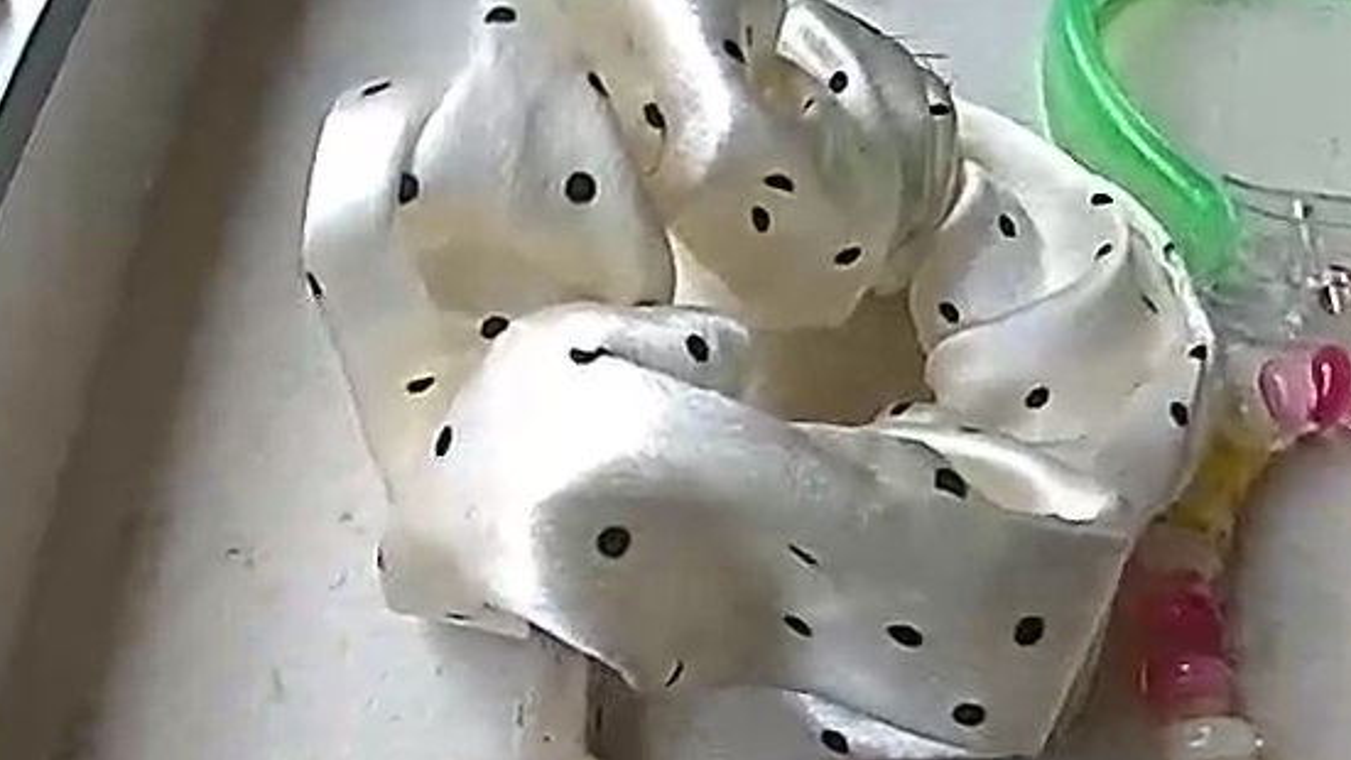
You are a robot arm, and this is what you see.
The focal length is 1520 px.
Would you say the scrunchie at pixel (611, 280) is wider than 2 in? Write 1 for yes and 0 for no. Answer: 1
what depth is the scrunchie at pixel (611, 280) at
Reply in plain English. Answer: The camera sees the scrunchie at pixel (611, 280) at a depth of 0.121 m.
